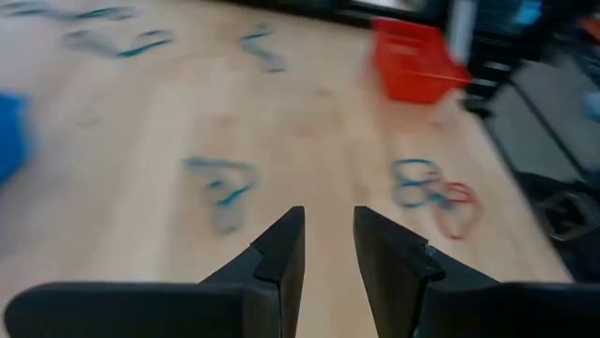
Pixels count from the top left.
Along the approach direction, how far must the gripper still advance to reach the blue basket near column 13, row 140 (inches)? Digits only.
6
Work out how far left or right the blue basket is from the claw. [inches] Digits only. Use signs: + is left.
10
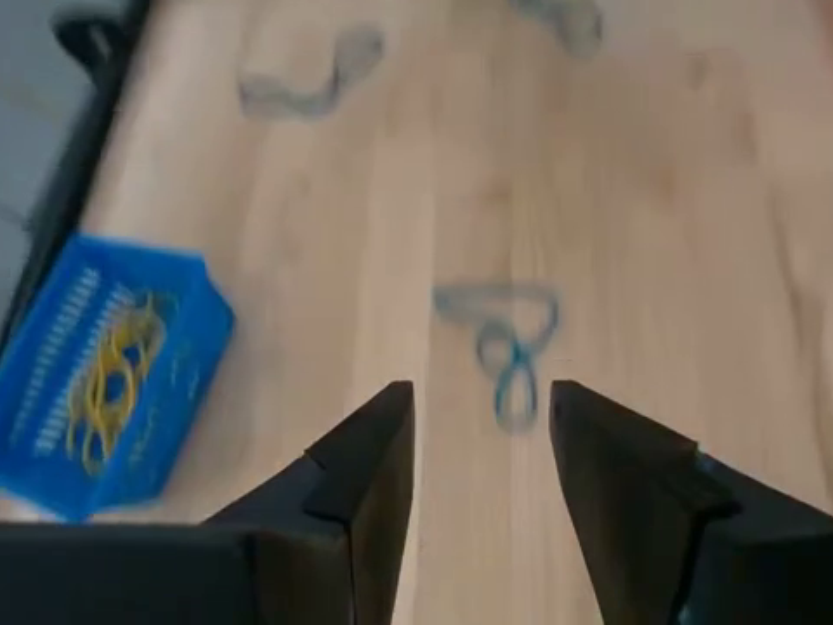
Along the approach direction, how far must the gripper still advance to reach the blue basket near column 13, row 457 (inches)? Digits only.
7
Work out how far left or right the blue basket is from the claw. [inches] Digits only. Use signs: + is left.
10
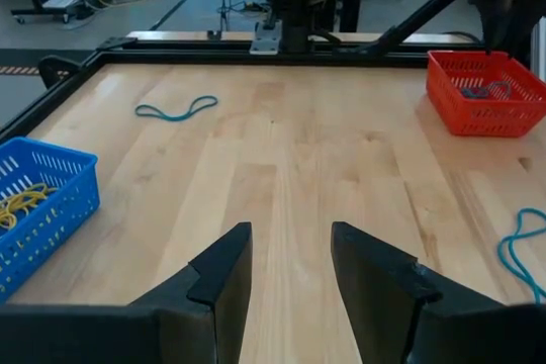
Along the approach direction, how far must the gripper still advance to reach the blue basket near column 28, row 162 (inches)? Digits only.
9
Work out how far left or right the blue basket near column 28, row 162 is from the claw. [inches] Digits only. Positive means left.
10
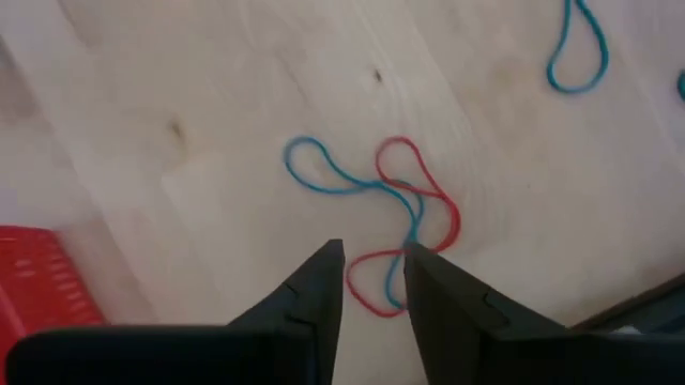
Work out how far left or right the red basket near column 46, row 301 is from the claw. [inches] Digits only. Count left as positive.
7
